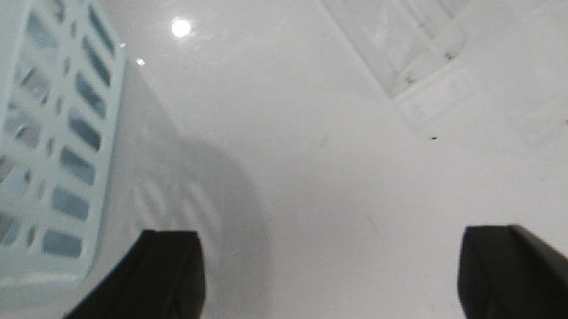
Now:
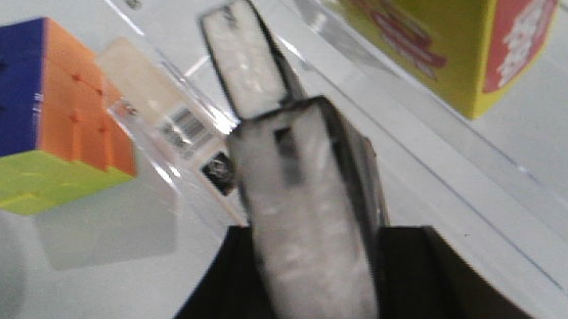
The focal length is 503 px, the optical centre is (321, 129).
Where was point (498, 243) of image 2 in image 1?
out of view
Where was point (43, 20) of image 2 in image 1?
out of view
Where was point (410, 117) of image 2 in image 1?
out of view
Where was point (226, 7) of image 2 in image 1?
out of view
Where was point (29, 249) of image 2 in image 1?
out of view
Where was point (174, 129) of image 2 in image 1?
out of view
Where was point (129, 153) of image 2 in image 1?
out of view
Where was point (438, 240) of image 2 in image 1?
on the gripper
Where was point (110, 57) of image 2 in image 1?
out of view
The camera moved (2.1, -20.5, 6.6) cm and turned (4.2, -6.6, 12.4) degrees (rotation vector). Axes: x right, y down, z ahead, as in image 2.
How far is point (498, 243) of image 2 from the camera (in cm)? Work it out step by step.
In image 1: out of view, so can't triangulate
Depth ≈ 30.7 cm
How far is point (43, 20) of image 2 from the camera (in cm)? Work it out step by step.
In image 1: out of view, so can't triangulate
Depth ≈ 31.2 cm
